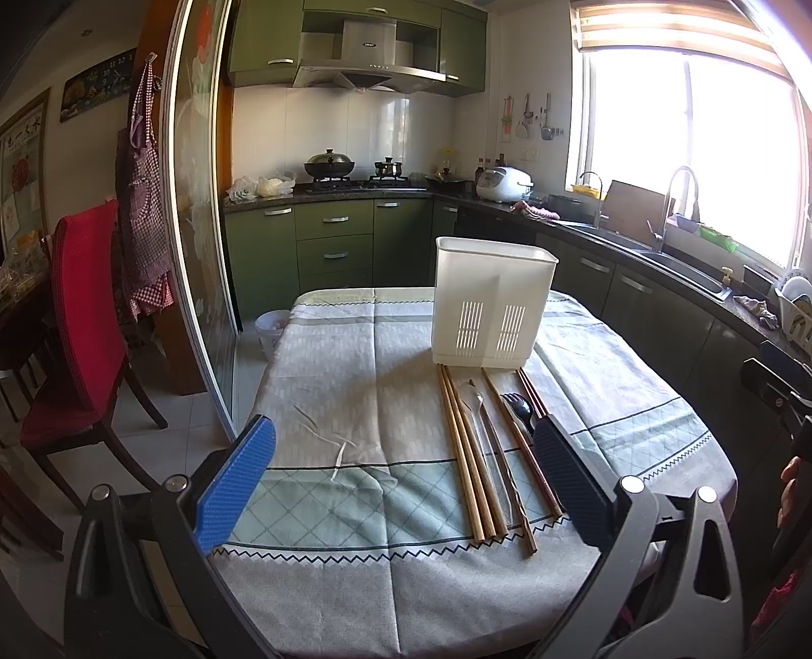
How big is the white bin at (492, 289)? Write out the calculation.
Real size ≈ 16.5 cm
Edge pixels: (489, 367), (497, 242)
Size in the image = √((497 − 489)² + (367 − 242)²) = 125 px
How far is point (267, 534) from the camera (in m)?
0.198
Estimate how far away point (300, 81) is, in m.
1.482
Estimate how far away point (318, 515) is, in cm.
22.3
